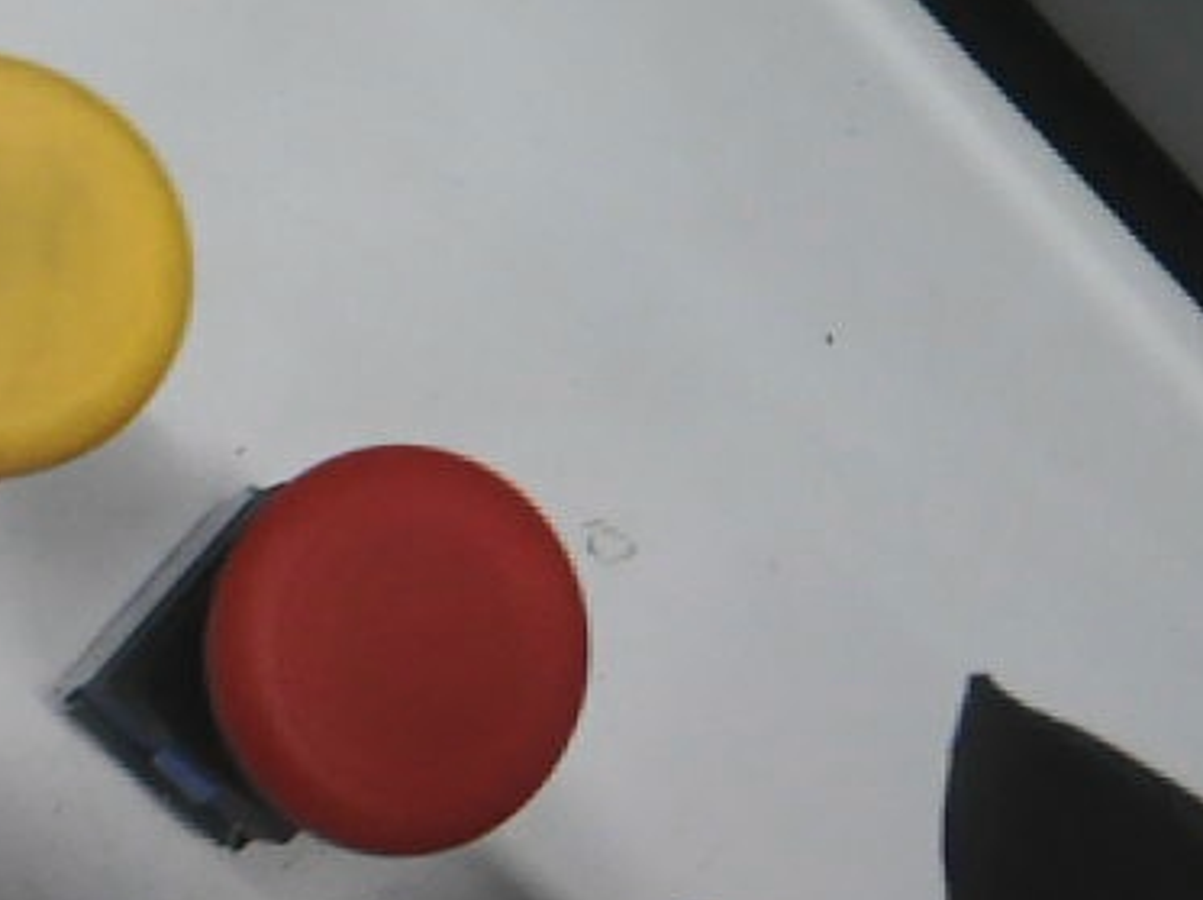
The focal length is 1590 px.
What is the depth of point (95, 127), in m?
0.146
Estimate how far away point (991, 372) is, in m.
0.275
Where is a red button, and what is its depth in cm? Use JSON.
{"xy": [395, 640], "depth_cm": 14.9}
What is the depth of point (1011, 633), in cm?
26.8
